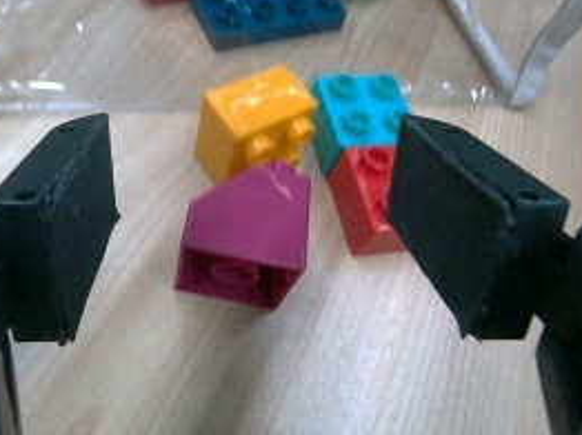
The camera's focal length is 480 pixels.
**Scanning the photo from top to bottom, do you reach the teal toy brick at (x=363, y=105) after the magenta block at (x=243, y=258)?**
No.

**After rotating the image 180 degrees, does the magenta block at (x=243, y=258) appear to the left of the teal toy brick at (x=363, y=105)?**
No.

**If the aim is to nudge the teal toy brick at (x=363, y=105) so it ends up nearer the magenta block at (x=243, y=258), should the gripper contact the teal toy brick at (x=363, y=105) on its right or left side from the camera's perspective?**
Right.

